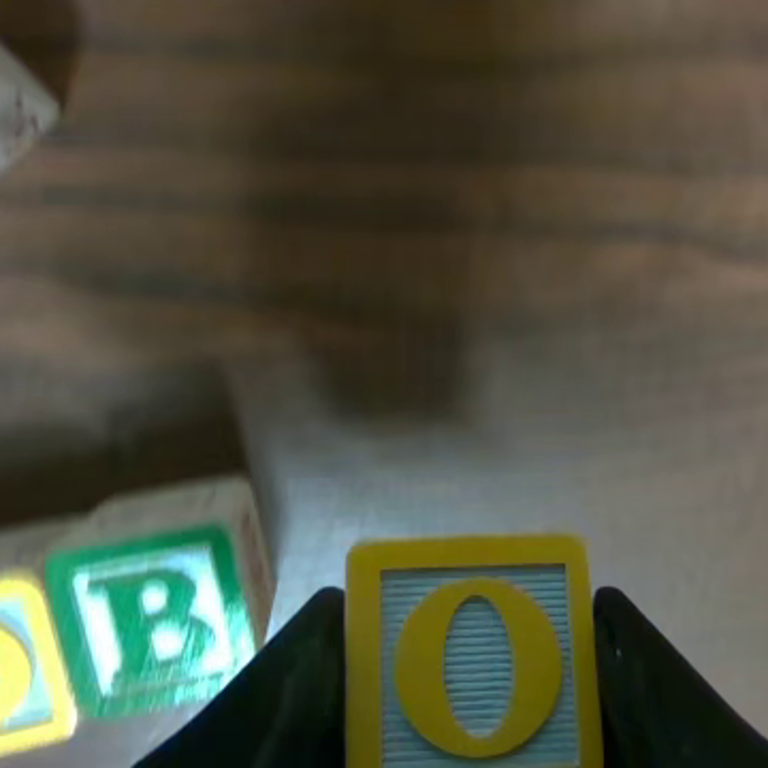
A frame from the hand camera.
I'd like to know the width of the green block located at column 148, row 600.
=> About 30 mm, judging by the image.
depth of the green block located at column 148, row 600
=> 115 mm.
